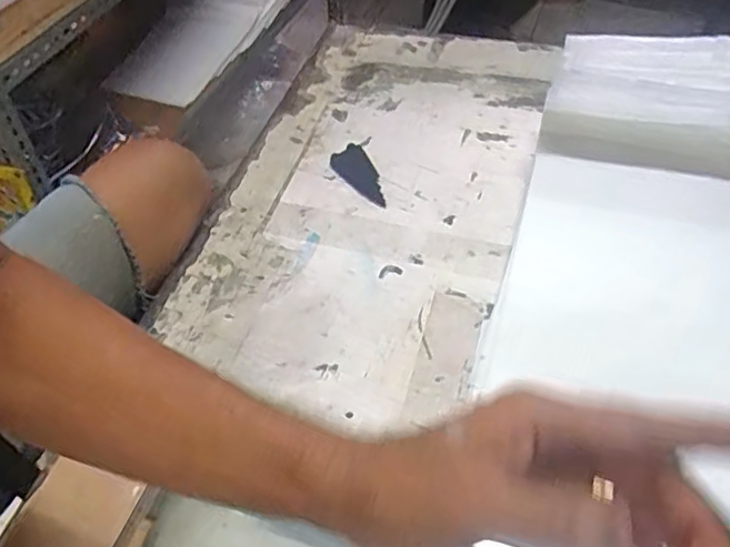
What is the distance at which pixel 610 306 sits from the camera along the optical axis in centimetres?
60.5

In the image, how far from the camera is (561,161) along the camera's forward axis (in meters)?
0.653

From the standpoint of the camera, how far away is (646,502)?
25.7 cm

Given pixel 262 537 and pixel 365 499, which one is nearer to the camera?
pixel 365 499

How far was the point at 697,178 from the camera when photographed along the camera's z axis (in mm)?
614

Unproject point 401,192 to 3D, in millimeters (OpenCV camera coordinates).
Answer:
(37, -84, 665)

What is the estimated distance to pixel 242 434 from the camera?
281 mm

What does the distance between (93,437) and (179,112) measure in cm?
126.7

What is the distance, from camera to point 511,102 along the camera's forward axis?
0.757 m

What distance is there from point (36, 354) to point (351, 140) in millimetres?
473

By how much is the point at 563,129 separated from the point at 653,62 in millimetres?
144

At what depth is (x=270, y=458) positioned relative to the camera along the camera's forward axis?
0.899 ft

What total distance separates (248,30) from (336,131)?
3.368 feet

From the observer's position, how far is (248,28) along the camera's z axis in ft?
5.334

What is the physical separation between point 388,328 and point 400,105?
1.030 ft

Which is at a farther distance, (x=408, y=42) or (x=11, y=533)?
(x=408, y=42)

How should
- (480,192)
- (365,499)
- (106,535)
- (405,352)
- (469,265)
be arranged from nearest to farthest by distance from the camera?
(365,499)
(106,535)
(405,352)
(469,265)
(480,192)

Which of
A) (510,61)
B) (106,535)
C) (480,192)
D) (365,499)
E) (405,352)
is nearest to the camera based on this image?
(365,499)

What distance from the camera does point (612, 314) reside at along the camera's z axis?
606 mm

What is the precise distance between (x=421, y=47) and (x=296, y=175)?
28.5 centimetres

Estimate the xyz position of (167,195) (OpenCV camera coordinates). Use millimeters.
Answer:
(-200, -79, 643)

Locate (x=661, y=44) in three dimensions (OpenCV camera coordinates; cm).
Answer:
(33.0, -25.6, 72.6)

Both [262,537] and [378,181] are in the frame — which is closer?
[262,537]
